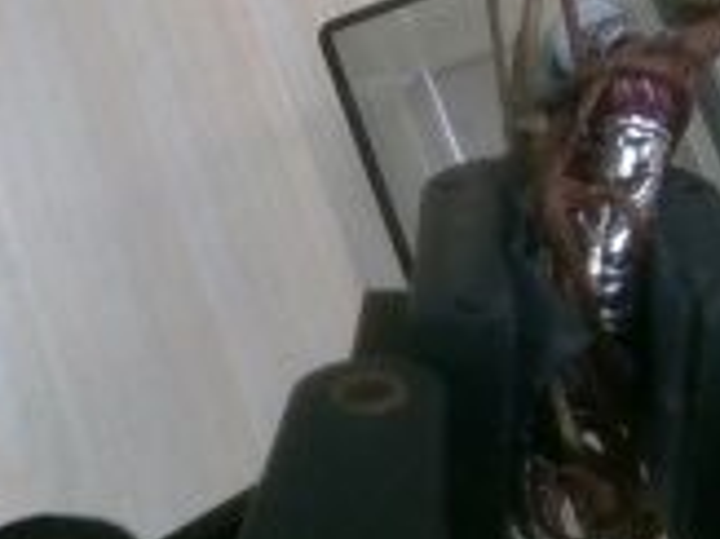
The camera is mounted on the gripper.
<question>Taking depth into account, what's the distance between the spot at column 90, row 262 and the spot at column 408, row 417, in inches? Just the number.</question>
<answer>5.7</answer>
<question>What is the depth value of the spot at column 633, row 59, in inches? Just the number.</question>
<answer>3.6</answer>
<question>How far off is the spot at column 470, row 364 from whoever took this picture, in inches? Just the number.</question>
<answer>3.1</answer>
